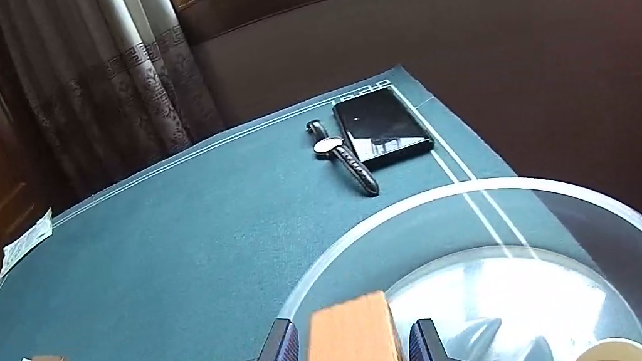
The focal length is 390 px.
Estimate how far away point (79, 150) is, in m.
0.933
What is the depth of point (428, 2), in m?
0.549
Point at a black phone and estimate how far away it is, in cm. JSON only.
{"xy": [380, 128], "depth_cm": 38.5}
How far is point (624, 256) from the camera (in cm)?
18.4
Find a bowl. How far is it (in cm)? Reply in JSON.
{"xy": [505, 262], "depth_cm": 22.9}
